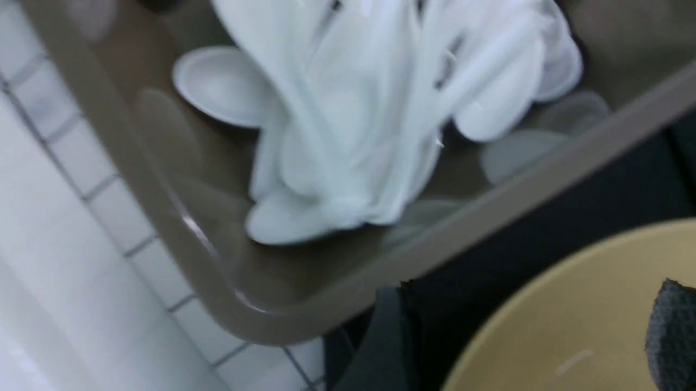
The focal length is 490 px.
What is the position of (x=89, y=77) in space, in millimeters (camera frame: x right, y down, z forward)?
(-94, -45, 179)

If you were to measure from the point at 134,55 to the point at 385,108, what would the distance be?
4.33 inches

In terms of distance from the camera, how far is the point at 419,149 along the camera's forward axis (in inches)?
8.65

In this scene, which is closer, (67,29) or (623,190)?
(67,29)

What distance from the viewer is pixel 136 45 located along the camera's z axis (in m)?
0.219

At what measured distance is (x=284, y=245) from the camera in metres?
0.225

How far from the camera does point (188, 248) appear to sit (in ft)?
0.593

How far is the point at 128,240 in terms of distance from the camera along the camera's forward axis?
0.876ft

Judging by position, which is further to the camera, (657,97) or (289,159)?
(289,159)

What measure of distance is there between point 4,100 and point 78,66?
0.126m

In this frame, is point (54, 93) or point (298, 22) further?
point (54, 93)

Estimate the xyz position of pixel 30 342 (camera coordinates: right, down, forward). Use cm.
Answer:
(-17.1, 7.6, 26.4)

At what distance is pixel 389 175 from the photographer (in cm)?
21.7

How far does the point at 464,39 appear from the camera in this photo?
0.224m

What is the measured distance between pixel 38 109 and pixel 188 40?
0.297 ft

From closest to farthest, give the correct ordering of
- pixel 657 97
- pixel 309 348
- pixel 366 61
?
pixel 657 97 < pixel 366 61 < pixel 309 348

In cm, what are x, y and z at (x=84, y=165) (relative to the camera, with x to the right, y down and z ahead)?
(-14.4, -2.0, 26.7)

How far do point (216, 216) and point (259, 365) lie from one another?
103mm

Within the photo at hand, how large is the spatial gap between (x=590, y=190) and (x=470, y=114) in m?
0.085

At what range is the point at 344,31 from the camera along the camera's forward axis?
0.714ft

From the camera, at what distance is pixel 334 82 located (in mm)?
217

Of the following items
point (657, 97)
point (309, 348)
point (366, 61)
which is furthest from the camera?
point (309, 348)

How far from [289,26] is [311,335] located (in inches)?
5.23
